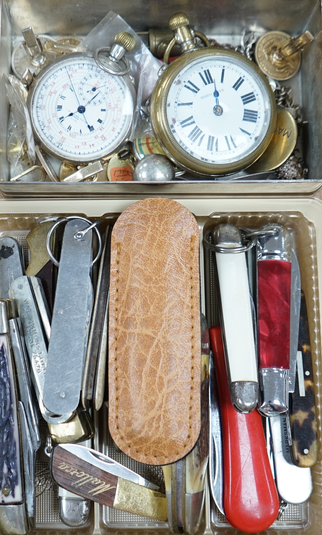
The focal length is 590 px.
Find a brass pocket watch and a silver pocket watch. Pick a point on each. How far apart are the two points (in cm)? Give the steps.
Brass pocket watch: at (211, 106), depth: about 28.6 cm
Silver pocket watch: at (84, 103), depth: about 29.4 cm
Gap across the image: about 6.3 cm
Depth gap = 29.4 - 28.6 = 0.8 cm
Distance = sqrt(gap across the image^2 + depth gap^2) = sqrt(6.3^2 + 0.8^2) = 6.4 cm
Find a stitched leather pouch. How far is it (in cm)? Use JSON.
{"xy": [155, 332], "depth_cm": 25.0}
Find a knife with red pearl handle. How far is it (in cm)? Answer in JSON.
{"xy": [274, 316], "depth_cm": 27.2}
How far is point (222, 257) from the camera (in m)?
0.275
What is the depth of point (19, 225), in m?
0.292
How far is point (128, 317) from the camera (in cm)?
25.3
